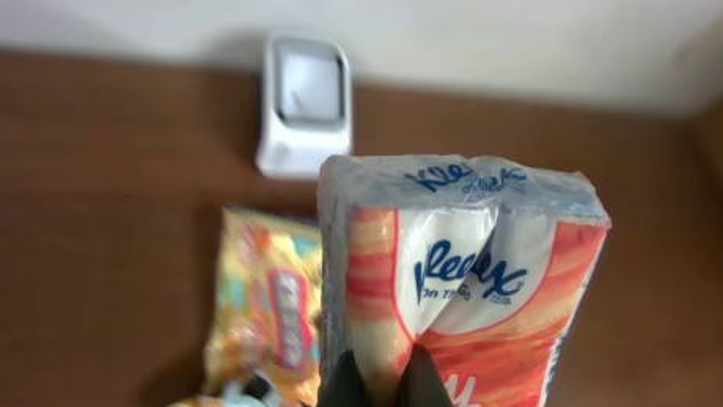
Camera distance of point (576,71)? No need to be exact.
~75 cm

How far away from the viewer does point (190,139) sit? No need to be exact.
~53 cm

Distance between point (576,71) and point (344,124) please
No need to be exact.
~42 cm

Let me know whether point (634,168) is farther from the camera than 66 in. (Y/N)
N

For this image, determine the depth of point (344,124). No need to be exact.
~53 cm

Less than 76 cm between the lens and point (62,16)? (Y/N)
Y

